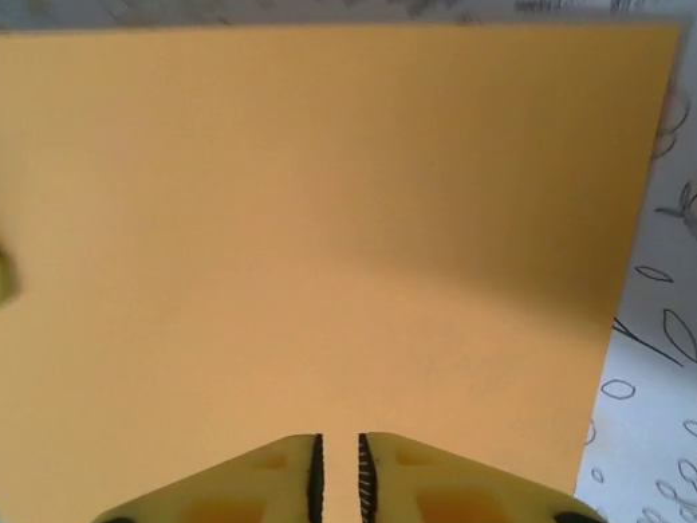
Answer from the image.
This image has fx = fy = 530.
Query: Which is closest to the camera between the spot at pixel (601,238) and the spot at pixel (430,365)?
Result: The spot at pixel (601,238).
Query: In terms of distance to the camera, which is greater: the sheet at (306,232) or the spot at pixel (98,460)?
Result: The spot at pixel (98,460).
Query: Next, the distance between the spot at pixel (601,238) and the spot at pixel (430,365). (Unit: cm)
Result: 5.0 cm.
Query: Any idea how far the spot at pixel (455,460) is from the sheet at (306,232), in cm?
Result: 6.7 cm.
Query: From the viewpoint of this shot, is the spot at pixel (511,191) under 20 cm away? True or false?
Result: True.
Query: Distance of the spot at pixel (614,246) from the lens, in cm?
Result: 10.8 cm.
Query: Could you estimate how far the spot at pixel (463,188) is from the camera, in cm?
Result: 11.7 cm.
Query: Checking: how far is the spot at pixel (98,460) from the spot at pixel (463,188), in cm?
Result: 14.4 cm.
